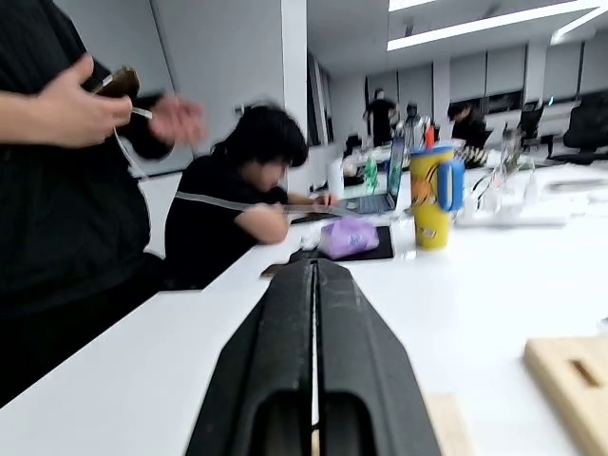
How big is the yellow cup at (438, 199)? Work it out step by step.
Real span ≈ 20.4 cm
Opposite edges: (435, 147), (441, 247)
Apparent span = √((441 − 435)² + (247 − 147)²) = 100 px
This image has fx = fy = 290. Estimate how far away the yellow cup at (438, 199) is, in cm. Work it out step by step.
Distance = focal length × real span ÷ apparent span = 290 × 20.4 ÷ 100 = 59.2 cm
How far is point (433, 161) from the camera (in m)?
0.55
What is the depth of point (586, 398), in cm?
22.9
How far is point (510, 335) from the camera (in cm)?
34.5
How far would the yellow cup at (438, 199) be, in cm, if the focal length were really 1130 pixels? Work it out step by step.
Distance = focal length × real span ÷ apparent span = 1130 × 20.4 ÷ 100 = 230.5 cm
